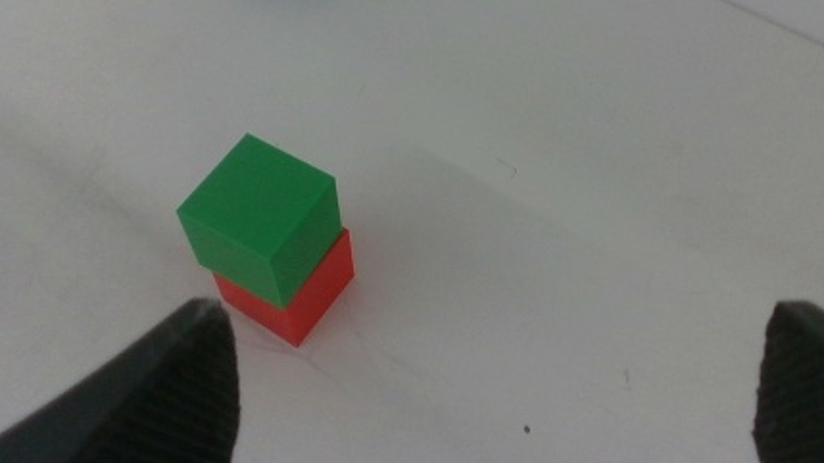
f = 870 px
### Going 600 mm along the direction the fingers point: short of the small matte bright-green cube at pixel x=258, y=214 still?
No.

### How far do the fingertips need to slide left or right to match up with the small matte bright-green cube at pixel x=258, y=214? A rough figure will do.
Left 4 in.

